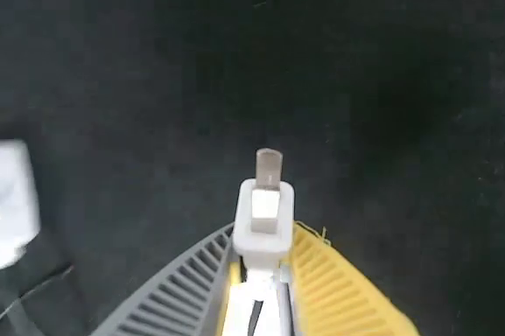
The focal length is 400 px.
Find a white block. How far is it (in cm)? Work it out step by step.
Location: (16, 199)
Opposite edges: (20, 140), (20, 257)
Size in the image = 257 - 140 = 117 px
Actual size ≈ 6.6 cm
Depth = focal length * actual size / size in the image = 400 * 6.6 / 117 = 22.6 cm
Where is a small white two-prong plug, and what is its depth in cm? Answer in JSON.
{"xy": [263, 216], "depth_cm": 10.9}
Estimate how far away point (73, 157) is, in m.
0.20
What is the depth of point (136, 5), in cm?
17.6
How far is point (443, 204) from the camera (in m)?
0.16
